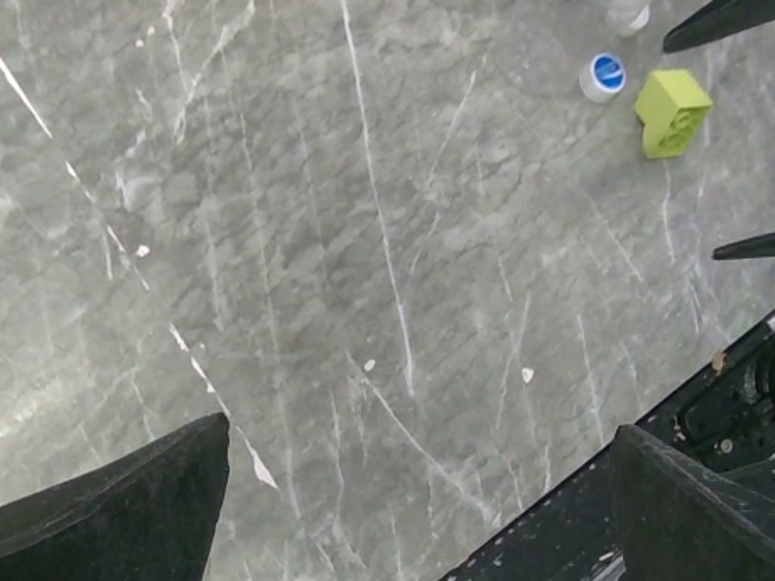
**Which way must the camera pan, right or left, for the yellow-green block at (674, 105) to arrive at the middle of the frame?
Options: right | left**
right

**Suppose the photo fades out column by column, beginning on the right. Is the yellow-green block at (674, 105) gone before the middle of the picture?
Options: yes | no**
yes

**With the gripper at the image centre, which of its sides is more likely to bump the white cap at (603, 76), right or left?
Options: left | right**
right

**Which sideways error, right or left from the camera's view, does the white cap at (603, 76) have when the gripper is the reference?
Options: left | right**
right

